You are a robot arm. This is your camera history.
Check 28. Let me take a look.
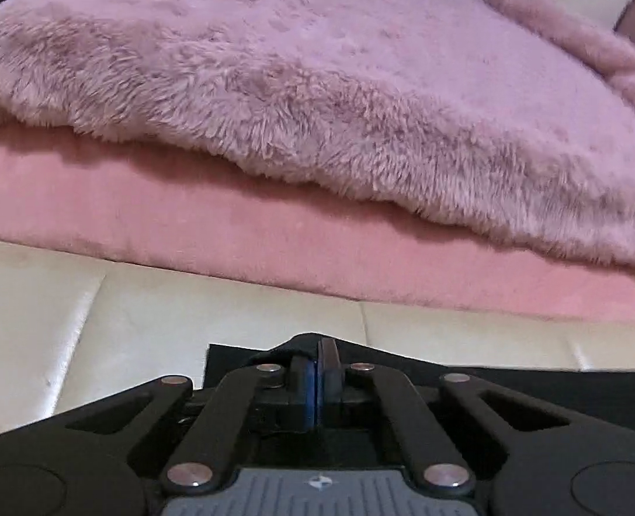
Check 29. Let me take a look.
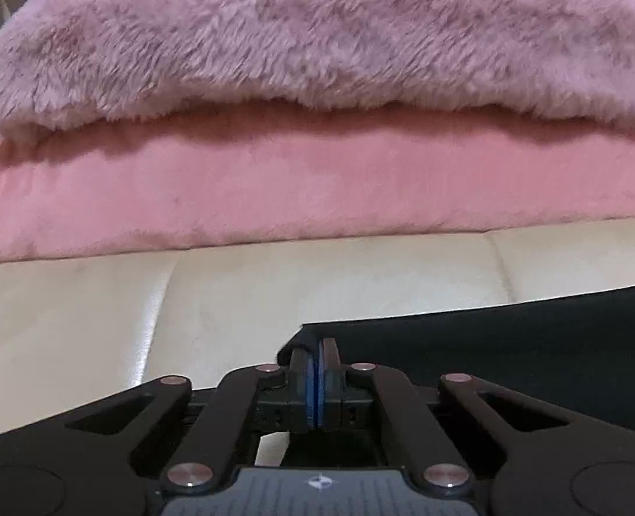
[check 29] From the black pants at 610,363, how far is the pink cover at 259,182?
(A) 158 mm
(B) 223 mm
(B)
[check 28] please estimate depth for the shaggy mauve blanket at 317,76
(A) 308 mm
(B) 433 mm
(A)
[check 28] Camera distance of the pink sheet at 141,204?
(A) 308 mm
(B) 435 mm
(A)
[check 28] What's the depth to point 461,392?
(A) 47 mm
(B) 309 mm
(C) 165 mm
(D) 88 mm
(D)
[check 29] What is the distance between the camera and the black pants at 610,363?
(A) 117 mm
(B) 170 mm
(B)
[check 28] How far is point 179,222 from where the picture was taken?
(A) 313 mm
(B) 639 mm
(A)
